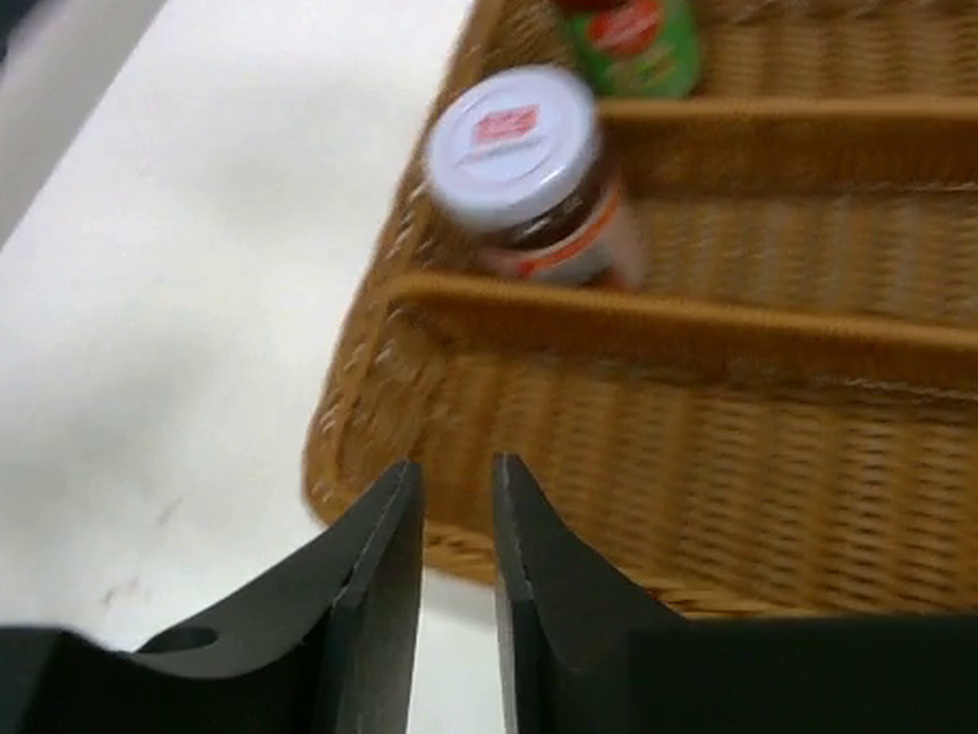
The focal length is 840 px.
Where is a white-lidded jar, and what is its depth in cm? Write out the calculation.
Pixel: (519, 173)
Opposite edges: (492, 77), (555, 283)
Apparent size = √((555 − 492)² + (283 − 77)²) = 215 px
Real size ≈ 7.9 cm
Distance from the camera = focal length × real size ÷ apparent size = 840 × 7.9 ÷ 215 = 30.9 cm
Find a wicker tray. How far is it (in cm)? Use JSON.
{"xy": [872, 393], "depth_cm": 29.9}
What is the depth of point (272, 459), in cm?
41.2
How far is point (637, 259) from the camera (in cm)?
34.6
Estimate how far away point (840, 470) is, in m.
0.294
